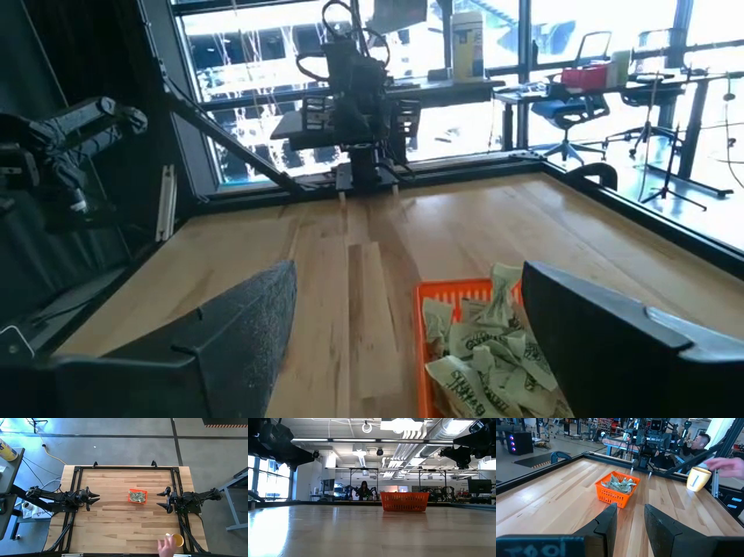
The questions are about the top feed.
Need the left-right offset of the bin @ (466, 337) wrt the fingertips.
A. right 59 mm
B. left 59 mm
A
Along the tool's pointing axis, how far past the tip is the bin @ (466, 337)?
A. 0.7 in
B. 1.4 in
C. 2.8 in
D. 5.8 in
D
